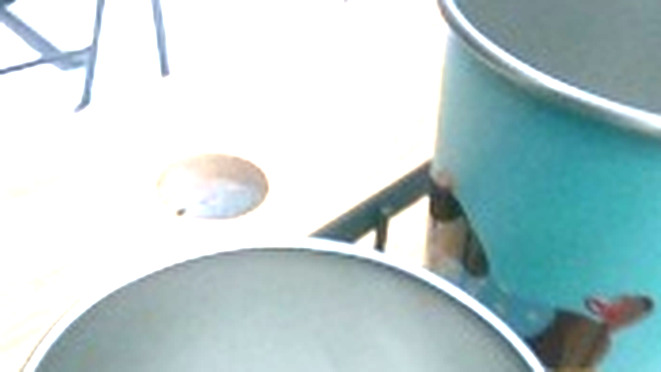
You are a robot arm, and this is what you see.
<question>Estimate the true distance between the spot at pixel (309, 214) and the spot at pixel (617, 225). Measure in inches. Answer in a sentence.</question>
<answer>The real-world distance between the spot at pixel (309, 214) and the spot at pixel (617, 225) is approximately 8.6 inches.</answer>
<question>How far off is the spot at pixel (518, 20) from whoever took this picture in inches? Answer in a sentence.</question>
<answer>From the viewpoint of this photo, the spot at pixel (518, 20) is 7.5 inches away.</answer>
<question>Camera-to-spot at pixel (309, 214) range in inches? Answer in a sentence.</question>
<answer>The spot at pixel (309, 214) is at a depth of 13.8 inches.</answer>
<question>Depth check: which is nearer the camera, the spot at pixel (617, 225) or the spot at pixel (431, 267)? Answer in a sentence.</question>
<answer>In the depth comparison of the spot at pixel (617, 225) and the spot at pixel (431, 267), the closer one is the spot at pixel (617, 225).</answer>
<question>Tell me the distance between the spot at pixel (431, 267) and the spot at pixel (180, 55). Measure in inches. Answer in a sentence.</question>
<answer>From the spot at pixel (431, 267) to the spot at pixel (180, 55) it is 59.9 inches.</answer>
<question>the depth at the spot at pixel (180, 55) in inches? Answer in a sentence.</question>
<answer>The spot at pixel (180, 55) sits 64.7 inches from the camera.</answer>
